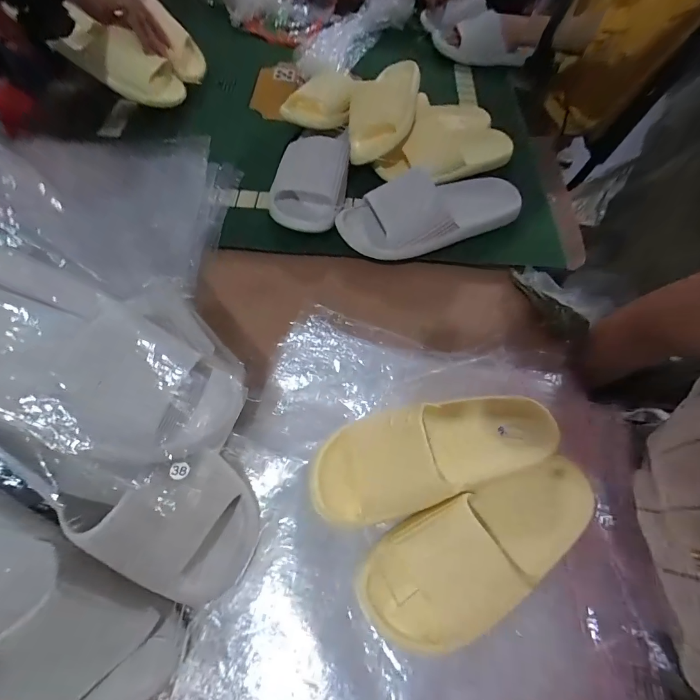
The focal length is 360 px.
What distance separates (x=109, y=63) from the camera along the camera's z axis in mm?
594

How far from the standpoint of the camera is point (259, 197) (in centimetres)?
58.7

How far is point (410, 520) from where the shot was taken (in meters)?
0.349

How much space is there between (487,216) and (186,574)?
1.930ft

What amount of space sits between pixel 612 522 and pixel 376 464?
0.262 m

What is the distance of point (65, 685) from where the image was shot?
278mm

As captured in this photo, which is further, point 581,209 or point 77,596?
point 581,209

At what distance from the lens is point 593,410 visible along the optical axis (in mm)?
446

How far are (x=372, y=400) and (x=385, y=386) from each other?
23mm

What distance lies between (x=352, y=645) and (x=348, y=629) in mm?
12

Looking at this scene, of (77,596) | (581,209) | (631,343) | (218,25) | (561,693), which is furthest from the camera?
(218,25)

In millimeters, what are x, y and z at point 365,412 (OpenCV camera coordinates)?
(18, 73, 425)

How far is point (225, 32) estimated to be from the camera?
1.021m

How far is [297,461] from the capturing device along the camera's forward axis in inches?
15.61

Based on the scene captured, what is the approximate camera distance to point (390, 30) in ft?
3.071

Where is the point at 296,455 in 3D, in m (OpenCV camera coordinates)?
(-0.059, 0.117, 0.401)

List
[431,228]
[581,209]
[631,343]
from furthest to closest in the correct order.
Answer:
[581,209] → [431,228] → [631,343]

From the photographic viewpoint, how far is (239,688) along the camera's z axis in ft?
1.028

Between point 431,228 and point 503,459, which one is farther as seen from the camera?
point 431,228

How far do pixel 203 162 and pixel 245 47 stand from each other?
2.358 feet

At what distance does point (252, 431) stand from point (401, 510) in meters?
0.185

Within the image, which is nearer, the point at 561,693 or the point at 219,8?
the point at 561,693

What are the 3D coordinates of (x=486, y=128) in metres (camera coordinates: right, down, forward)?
(0.257, -0.418, 0.682)
